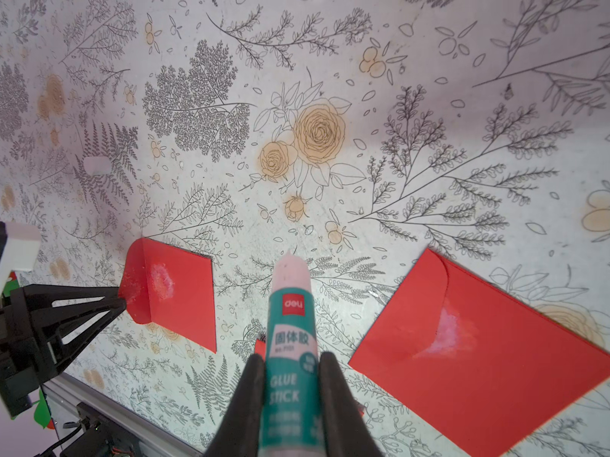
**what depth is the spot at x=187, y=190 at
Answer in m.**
about 0.254 m

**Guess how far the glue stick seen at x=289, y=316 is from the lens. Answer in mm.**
about 96 mm

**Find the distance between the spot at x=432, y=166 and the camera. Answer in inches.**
about 6.4 in

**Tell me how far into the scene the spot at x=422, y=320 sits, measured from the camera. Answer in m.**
about 0.187 m

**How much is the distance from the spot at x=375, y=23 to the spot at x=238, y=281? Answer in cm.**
about 22.2 cm

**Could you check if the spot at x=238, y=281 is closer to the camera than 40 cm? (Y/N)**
Y

